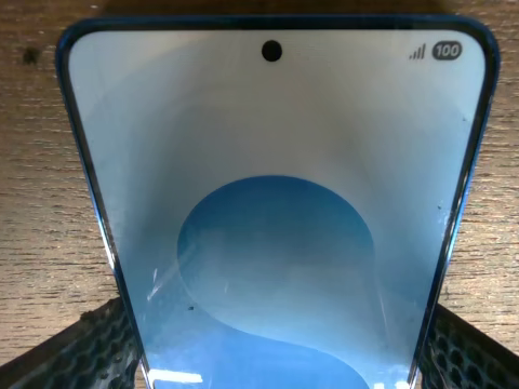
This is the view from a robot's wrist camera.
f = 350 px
[request] How far are the pincers' tips from the phone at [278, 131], in metres? Reply in plain English.
[reply] Something like 0.054 metres.
